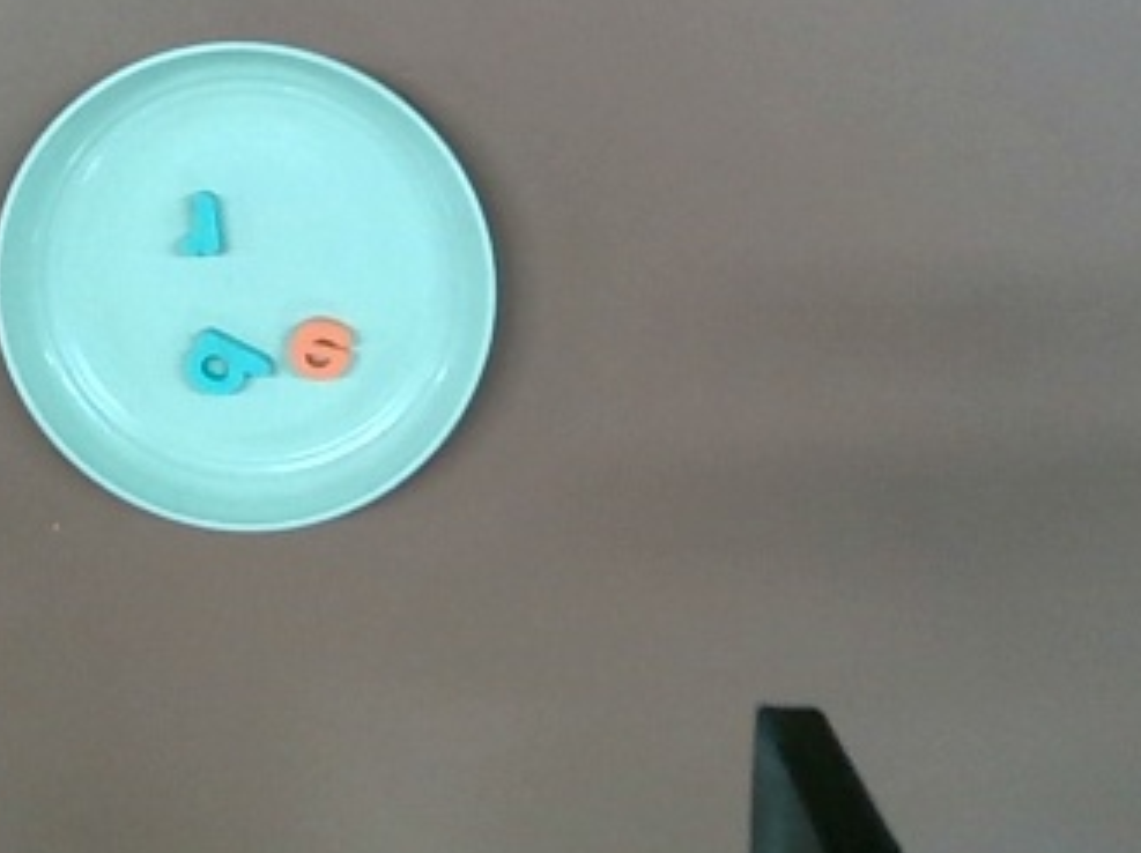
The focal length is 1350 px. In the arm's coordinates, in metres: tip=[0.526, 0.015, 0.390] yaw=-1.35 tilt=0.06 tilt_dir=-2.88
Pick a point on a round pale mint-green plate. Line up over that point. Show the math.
Round pale mint-green plate: pixel (355, 223)
Spot straight below the gripper: (420, 227)
Error right in the image ≈ -0.026 m
Error up in the image ≈ 0.002 m
Image right, in the arm's axes = (cos(yaw), sin(yaw)) = (cos(-1.35), sin(-1.35)) = (0.219, -0.976)
Image up, in the arm's axes = (-sin(yaw), cos(yaw)) = (0.976, 0.219)
Move = error right × image right + error up × image up = -0.026 × (0.219, -0.976) + 0.002 × (0.976, 0.219) = (-0.004, 0.026) m
Goal = tip + move = (0.526, 0.015) + (-0.004, 0.026) = (0.522, 0.041) m
Distance to move = √((-0.004)² + 0.026²) = 0.026 m
Lined up before the move (within 0.02 m)? 0.026 ≥ 0.02, so no
